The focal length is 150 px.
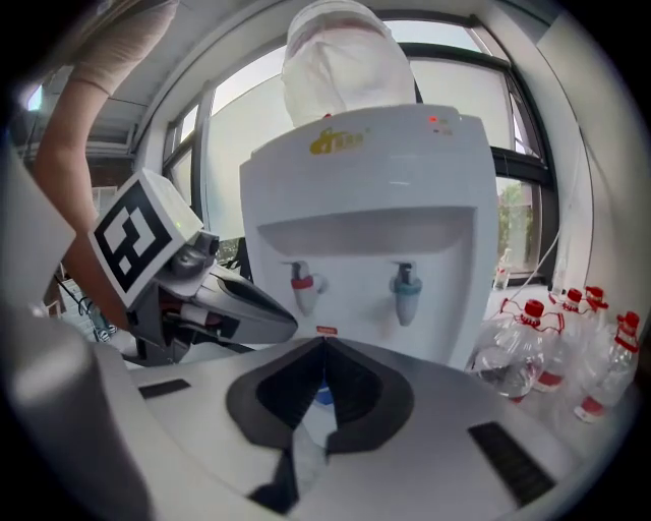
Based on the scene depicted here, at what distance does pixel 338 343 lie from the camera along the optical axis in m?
0.093

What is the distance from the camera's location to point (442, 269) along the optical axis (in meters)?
0.126

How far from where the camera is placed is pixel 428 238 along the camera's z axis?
12.5 centimetres

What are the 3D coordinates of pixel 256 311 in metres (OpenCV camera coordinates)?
(-0.060, 0.044, 0.123)

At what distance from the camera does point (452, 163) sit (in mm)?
95

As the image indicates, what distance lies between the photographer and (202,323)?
3.75 inches

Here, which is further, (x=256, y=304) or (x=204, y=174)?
(x=204, y=174)

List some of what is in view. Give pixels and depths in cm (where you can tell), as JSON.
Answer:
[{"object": "red tap", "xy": [299, 285], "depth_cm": 17.0}, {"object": "blue tap", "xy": [405, 295]}]

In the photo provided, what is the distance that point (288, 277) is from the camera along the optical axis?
0.201 m

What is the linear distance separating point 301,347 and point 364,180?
0.464 ft

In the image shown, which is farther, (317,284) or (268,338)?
(317,284)

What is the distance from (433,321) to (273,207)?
0.227 metres

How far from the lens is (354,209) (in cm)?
13.8

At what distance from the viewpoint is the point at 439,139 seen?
9.2cm

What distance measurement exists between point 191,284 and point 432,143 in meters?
0.224

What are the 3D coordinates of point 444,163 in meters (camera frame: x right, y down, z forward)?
(0.098, -0.082, 0.097)

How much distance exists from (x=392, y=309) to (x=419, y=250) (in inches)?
2.88

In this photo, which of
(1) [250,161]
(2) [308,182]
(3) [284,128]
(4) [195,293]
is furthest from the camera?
(3) [284,128]
